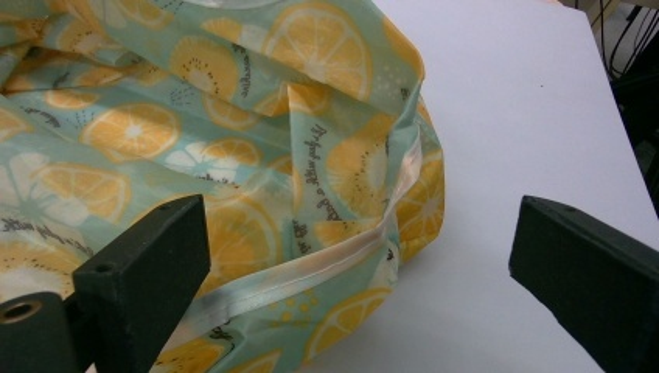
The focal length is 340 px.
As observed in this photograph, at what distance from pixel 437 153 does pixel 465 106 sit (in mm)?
122

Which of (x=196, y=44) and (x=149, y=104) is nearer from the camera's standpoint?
(x=196, y=44)

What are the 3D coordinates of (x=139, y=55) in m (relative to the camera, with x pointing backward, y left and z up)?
(-0.193, 0.109, 0.076)

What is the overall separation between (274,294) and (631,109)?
1427mm

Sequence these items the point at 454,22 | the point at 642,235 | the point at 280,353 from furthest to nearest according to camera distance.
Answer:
the point at 454,22
the point at 642,235
the point at 280,353

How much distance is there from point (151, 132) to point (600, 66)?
0.360m

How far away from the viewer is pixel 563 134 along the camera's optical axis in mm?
232

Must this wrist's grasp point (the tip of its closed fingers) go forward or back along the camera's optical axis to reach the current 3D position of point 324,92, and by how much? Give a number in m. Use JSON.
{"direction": "forward", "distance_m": 0.034}

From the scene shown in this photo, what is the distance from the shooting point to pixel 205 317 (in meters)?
0.071

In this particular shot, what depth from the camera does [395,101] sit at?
12.5 centimetres

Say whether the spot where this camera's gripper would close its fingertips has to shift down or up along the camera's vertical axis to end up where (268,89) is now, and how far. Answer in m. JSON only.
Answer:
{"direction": "up", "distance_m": 0.053}

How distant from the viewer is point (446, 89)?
0.820 ft

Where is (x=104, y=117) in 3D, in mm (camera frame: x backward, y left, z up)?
(-199, 133, 41)

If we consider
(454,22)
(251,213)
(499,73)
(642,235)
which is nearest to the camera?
(251,213)

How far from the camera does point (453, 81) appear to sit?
256mm

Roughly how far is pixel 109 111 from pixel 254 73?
0.105 meters

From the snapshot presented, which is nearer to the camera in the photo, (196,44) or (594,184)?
(196,44)

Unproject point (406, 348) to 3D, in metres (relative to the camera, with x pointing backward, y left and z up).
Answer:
(-0.137, -0.032, -0.066)

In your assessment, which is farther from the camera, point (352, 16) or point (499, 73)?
point (499, 73)

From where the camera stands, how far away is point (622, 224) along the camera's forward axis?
18.9cm

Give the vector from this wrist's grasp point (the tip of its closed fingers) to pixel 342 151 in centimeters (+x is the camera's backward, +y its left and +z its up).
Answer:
(-2.8, 0.3, 2.1)

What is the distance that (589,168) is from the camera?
0.699 ft

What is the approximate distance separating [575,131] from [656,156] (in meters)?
1.036

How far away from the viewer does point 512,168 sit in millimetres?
206

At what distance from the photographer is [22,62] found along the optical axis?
0.211 meters

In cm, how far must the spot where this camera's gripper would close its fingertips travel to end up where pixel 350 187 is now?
2.1

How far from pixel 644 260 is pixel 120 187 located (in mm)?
141
